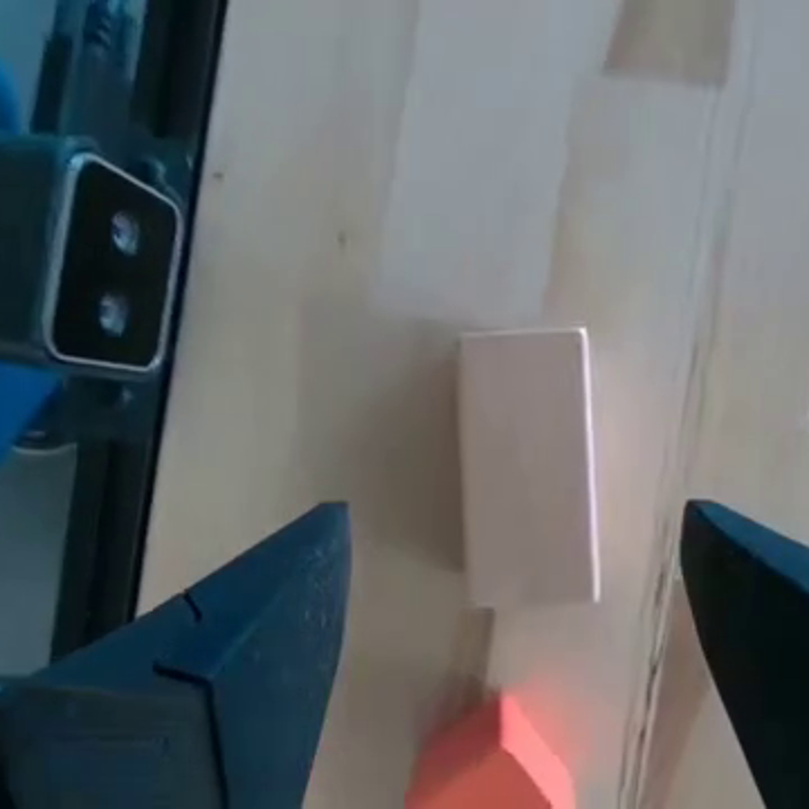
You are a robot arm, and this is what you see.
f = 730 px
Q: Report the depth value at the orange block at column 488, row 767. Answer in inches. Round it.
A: Estimated at 6 inches.
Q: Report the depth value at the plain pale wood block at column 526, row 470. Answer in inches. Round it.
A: Estimated at 6 inches.
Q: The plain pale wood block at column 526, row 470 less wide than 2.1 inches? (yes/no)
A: Yes
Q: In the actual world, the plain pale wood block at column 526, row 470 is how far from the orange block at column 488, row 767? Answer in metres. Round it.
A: Around 0.07 metres, point to point.
